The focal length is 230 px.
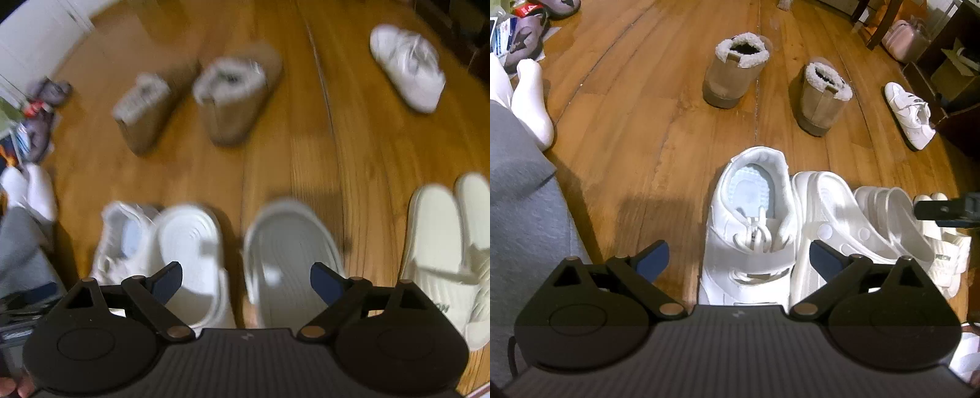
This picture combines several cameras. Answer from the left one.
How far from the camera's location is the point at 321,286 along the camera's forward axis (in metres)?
0.109

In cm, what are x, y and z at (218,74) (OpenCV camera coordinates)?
(-4.4, -21.3, 30.8)

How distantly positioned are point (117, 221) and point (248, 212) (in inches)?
7.48

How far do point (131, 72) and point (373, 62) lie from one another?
620 millimetres

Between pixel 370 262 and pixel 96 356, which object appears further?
pixel 370 262

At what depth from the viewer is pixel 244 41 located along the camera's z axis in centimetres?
43.6

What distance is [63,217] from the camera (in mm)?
413

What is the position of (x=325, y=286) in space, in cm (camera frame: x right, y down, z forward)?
(3.9, 3.7, 10.5)

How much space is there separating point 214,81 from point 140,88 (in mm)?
150

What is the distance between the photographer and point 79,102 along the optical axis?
1.793 feet

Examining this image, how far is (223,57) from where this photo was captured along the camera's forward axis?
42.9 cm

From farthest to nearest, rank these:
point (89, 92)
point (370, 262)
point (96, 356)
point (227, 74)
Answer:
1. point (89, 92)
2. point (227, 74)
3. point (370, 262)
4. point (96, 356)

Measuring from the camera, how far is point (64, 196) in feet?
1.412

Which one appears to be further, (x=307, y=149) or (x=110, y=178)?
(x=110, y=178)

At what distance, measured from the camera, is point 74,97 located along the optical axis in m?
0.574

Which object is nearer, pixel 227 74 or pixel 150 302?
pixel 150 302

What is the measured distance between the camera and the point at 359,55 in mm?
356

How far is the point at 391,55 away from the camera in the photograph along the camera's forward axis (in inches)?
10.70

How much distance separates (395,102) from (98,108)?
71.0 cm

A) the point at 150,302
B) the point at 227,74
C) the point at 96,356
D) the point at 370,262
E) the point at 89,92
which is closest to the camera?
the point at 96,356

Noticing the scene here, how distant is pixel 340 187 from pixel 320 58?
0.946 ft

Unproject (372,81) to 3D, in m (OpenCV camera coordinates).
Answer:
(0.236, -0.245, 0.332)

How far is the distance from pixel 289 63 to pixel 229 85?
18.6 centimetres
